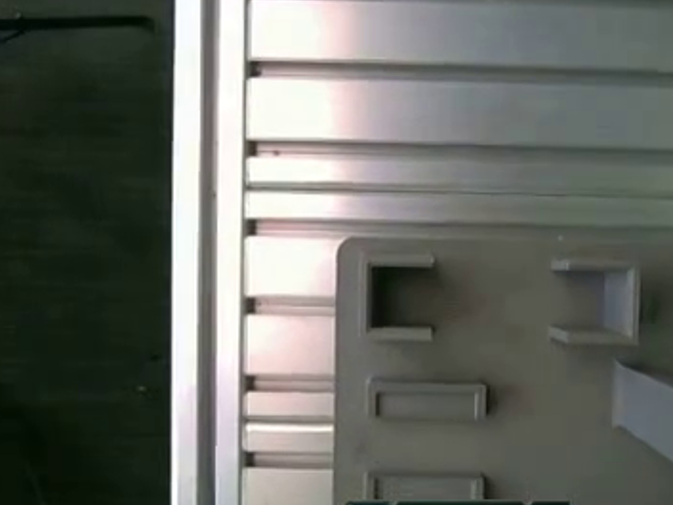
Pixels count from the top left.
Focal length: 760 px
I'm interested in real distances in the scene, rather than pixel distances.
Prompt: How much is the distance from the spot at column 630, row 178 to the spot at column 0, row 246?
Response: 115.2 cm

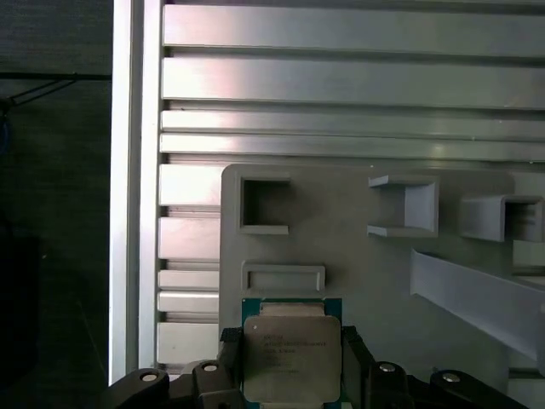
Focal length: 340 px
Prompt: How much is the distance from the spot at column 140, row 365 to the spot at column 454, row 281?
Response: 22.7 cm

